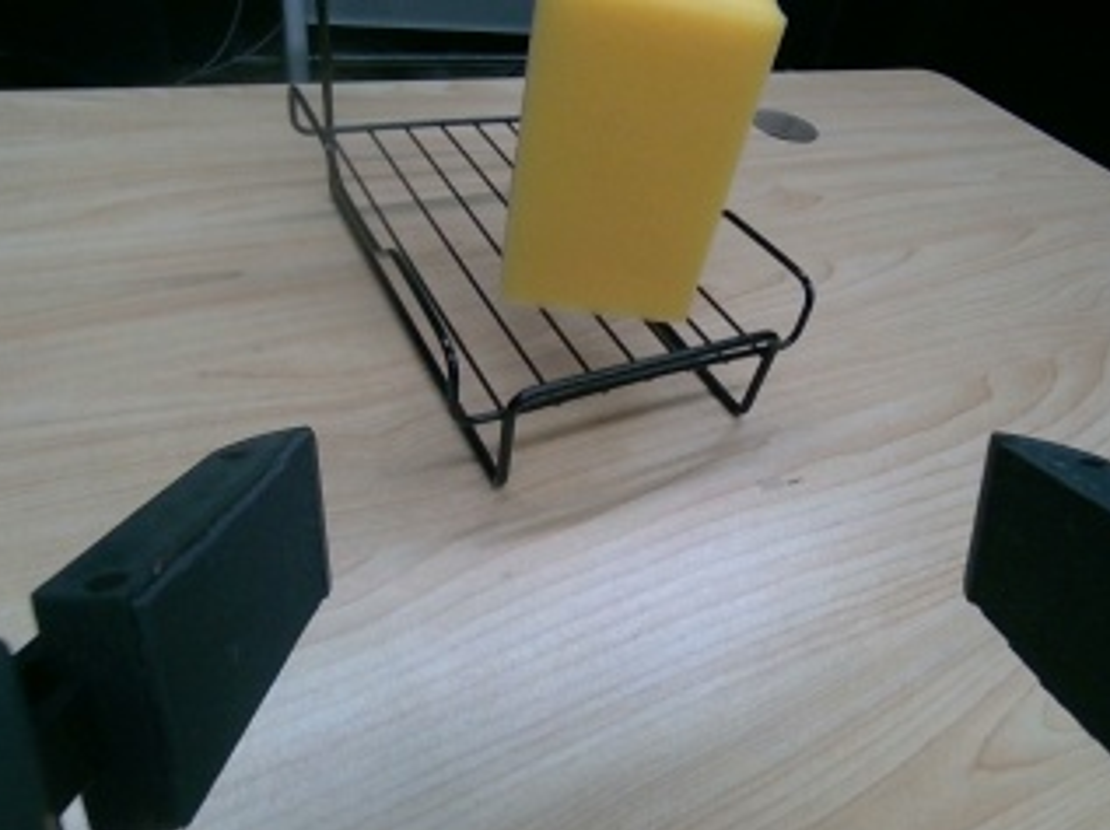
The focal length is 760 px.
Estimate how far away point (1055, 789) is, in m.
0.22
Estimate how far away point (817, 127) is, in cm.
53.4
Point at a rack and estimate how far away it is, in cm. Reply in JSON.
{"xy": [516, 358], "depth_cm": 30.8}
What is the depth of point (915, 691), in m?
0.23
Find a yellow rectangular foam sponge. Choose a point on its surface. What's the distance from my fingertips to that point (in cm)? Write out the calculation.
Where the fingertips would meet: pixel (639, 471), depth ≈ 11.4 cm
Yellow rectangular foam sponge: pixel (649, 68), depth ≈ 21.7 cm
Forward = object depth − fingertip depth = 21.7 − 11.4 = 10.3 cm
Right of the fingertips ≈ 1.2 cm
Down from the fingertips ≈ -10.9 cm
Total distance = √(forward² + right² + down²) = √(10.3² + 1.2² + (-10.9)²) = 15.0 cm
